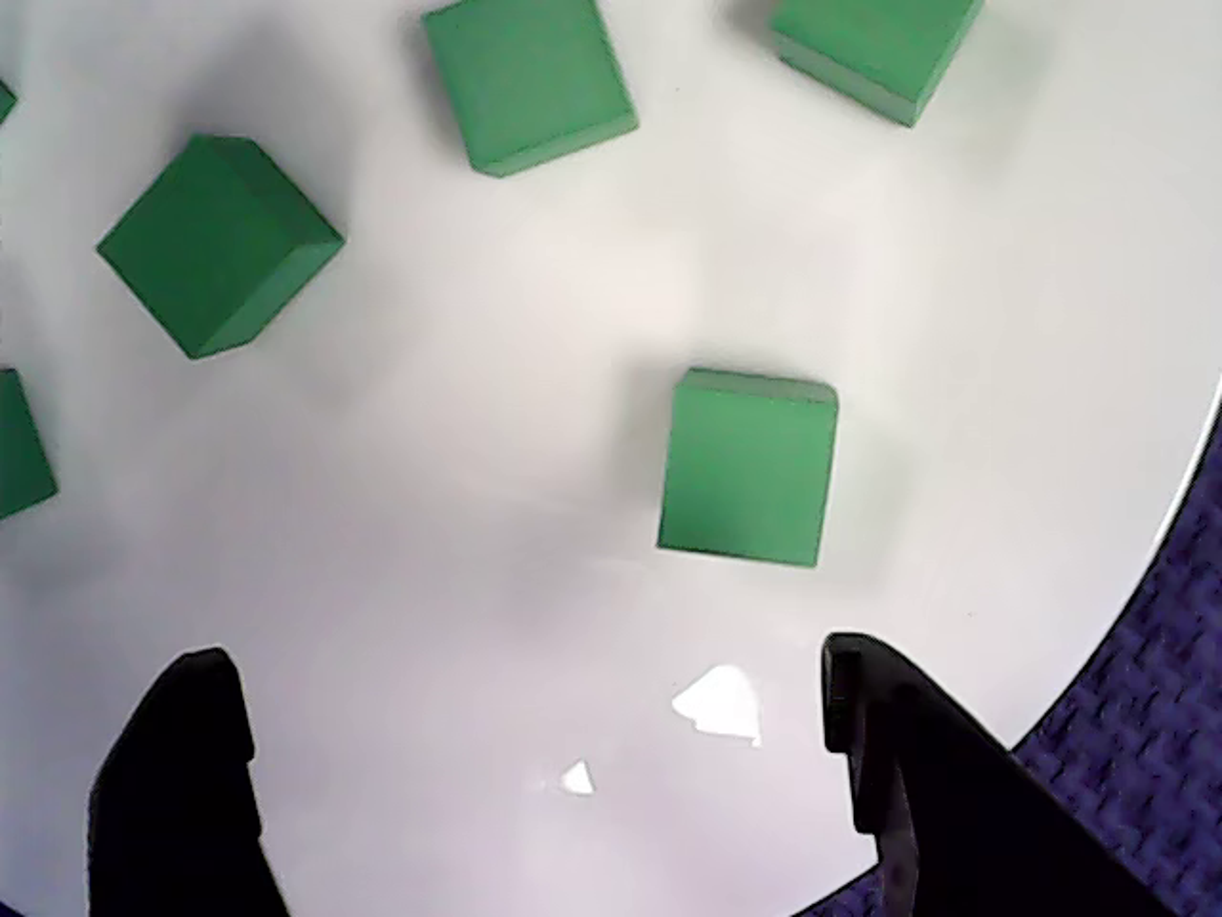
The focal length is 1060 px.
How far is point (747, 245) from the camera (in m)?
0.161
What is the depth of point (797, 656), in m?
0.169
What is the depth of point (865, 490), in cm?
16.5
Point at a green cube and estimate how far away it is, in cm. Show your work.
Location: (753, 438)
Edges: (669, 457), (828, 476)
Apparent size = √((828 − 669)² + (476 − 457)²) = 160 px
Real size ≈ 2.3 cm
Depth = focal length × real size ÷ apparent size = 1060 × 2.3 ÷ 160 = 15.2 cm
